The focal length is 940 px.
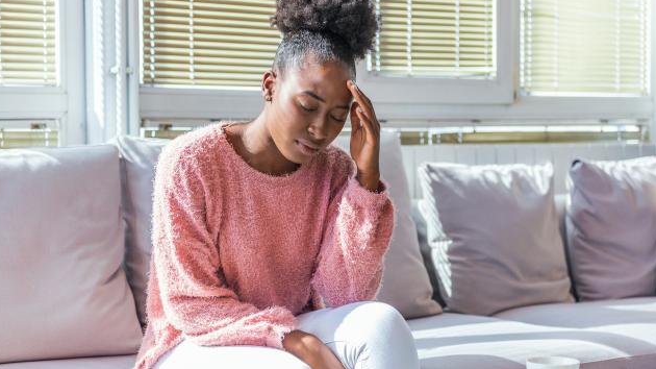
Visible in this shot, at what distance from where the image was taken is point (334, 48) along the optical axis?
1699 millimetres

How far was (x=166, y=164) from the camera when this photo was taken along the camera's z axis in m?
1.71

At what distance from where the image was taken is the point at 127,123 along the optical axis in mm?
2670

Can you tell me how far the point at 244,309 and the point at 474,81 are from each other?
187 centimetres

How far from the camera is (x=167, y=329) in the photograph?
168 cm

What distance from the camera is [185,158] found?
1.69 metres

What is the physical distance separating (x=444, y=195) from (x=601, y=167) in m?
0.63

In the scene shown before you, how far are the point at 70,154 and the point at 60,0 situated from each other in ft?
2.09

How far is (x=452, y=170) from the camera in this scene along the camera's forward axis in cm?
276

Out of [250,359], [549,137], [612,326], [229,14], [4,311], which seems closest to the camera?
[250,359]

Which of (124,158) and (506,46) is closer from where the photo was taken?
(124,158)

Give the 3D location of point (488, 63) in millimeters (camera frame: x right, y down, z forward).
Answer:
(568, -429, 3339)

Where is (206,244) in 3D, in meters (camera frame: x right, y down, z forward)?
(-0.22, 0.11, 1.67)

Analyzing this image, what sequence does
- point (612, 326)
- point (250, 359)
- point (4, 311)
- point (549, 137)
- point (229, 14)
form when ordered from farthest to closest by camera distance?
point (549, 137)
point (229, 14)
point (612, 326)
point (4, 311)
point (250, 359)

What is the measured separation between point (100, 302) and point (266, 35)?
115 cm

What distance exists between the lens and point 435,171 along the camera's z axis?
273 centimetres

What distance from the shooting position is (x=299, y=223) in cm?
180

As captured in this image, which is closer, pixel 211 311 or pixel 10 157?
pixel 211 311

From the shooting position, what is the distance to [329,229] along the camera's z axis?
5.94 ft

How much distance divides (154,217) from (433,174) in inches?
46.6

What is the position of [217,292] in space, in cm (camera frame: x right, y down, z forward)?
(-19, 19, 164)

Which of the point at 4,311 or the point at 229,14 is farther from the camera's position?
the point at 229,14

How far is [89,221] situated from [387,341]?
36.4 inches
